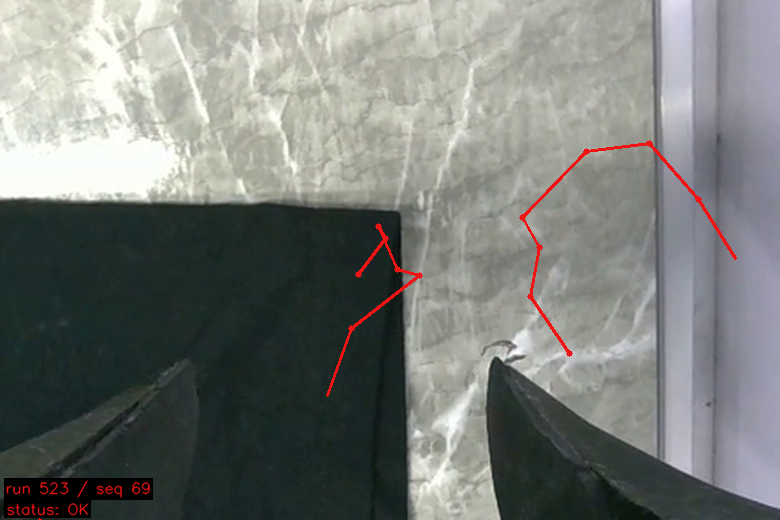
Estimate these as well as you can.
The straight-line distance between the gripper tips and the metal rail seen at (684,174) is 114 mm.
